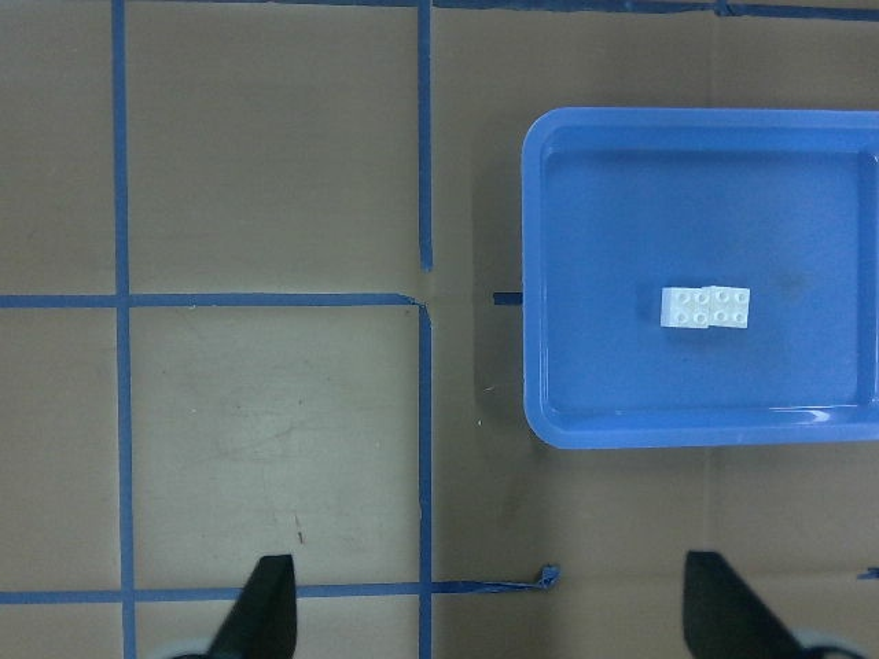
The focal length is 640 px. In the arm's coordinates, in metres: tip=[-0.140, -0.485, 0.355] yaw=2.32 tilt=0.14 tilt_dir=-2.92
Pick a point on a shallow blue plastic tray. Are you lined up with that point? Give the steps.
Shallow blue plastic tray: at (646, 199)
Where the gripper would land: (431, 405)
Error right in the picture ~ 0.181 m
Error up in the picture ~ 0.166 m
Picture right, in the arm's axes = (cos(yaw), sin(yaw)) = (cos(2.32), sin(2.32)) = (-0.681, 0.732)
Picture up, in the arm's axes = (-sin(yaw), cos(yaw)) = (-0.732, -0.681)
Move = error right * picture right + error up * picture up = 0.181 * (-0.681, 0.732) + 0.166 * (-0.732, -0.681) = (-0.245, 0.019) m
Goal = tip + move = (-0.140, -0.485) + (-0.245, 0.019) = (-0.385, -0.466) m
Distance to move = sqrt((-0.245)**2 + 0.019**2) = 0.246 m
Lined up (within 0.02 m)? 0.246 >= 0.02, so no
